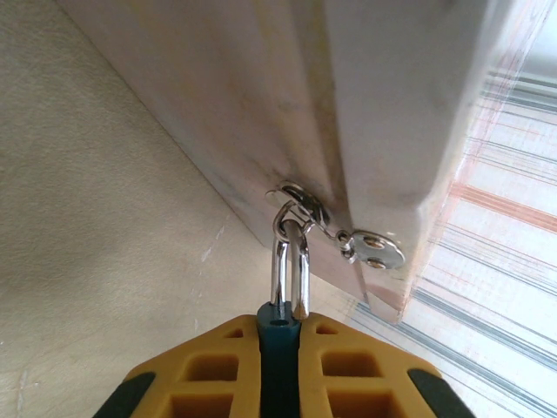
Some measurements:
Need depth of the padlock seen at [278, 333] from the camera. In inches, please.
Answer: Roughly 3.0 inches
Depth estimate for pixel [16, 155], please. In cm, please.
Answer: Roughly 7.8 centimetres
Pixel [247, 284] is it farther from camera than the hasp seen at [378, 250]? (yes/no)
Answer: Yes
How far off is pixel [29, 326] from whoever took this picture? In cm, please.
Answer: Roughly 9.8 centimetres
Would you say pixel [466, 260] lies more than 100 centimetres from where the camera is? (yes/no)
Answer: No
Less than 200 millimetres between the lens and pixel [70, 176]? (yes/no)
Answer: Yes
